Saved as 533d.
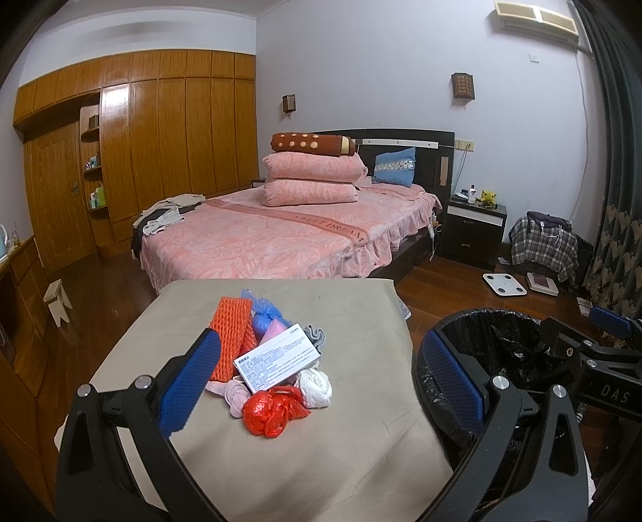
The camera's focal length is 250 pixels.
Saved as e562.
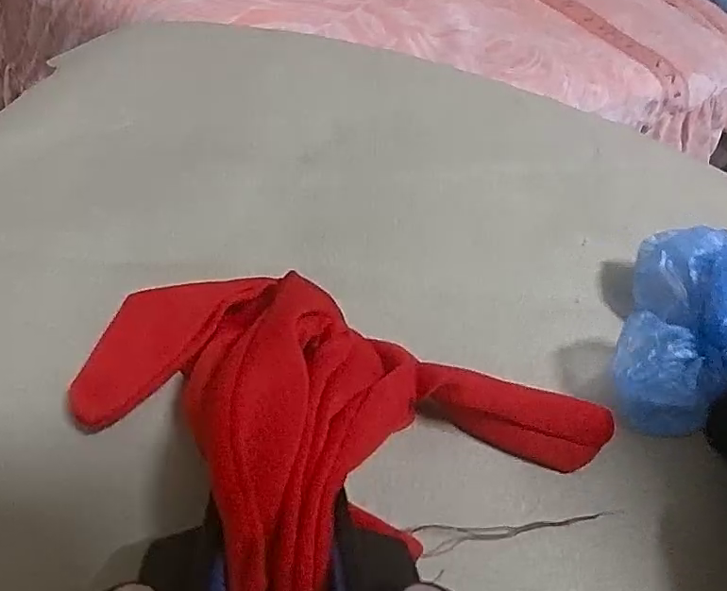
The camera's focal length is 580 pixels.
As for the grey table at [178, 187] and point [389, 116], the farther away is point [389, 116].
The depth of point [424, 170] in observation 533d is 6.5 feet.
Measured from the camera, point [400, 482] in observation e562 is 0.4 feet away.
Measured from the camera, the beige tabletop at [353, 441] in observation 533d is 0.8 feet away.
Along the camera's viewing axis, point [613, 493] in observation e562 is 0.5 feet out.
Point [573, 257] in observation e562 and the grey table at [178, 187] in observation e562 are 0.5 feet apart.
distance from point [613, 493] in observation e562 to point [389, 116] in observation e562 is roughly 0.6 feet
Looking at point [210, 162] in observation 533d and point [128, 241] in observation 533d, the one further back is point [210, 162] in observation 533d.
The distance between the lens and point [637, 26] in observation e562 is 3.0 feet.
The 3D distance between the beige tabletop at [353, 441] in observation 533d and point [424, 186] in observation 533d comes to 7.2 feet.
